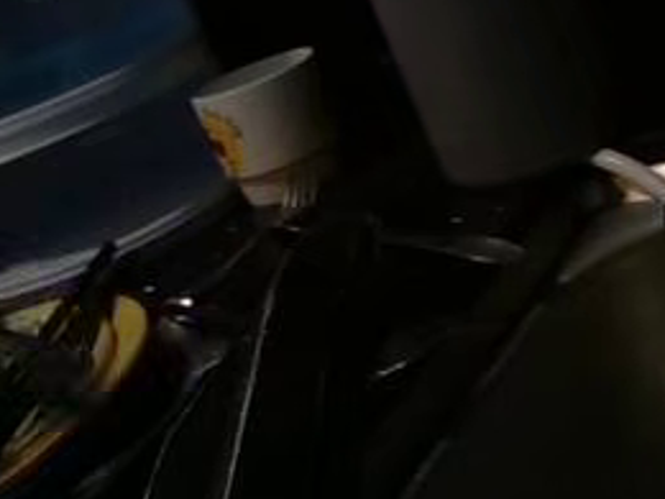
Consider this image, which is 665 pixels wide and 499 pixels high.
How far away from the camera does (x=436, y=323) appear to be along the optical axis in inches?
16.62

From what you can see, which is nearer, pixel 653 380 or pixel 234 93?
pixel 653 380

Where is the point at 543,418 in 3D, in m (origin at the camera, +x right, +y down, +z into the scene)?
(0.088, 0.069, 0.432)

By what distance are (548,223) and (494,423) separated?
124 mm

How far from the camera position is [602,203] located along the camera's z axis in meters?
0.509

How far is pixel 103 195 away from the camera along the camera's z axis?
66.8 centimetres

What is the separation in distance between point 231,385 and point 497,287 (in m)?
0.378

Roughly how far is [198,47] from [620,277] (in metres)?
0.337

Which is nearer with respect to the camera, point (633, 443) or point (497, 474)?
point (497, 474)

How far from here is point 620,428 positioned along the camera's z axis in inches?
18.46

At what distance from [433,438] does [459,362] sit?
35mm

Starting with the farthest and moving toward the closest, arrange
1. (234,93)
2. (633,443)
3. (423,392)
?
(234,93) > (633,443) > (423,392)

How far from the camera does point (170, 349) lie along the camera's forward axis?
0.455 metres

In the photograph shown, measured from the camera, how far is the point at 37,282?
65.2 cm

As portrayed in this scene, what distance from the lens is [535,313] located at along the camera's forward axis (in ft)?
1.467

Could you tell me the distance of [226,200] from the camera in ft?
2.208

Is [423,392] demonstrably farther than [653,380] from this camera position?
No

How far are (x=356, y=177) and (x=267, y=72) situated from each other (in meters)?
0.096

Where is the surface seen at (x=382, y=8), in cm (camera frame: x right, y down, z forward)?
(2.5, -12.4, 52.0)

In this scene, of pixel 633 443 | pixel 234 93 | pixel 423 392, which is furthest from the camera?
pixel 234 93

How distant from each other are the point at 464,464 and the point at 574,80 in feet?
0.675

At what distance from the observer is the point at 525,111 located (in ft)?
1.652

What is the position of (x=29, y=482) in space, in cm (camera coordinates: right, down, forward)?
(-10.4, 7.9, 38.8)
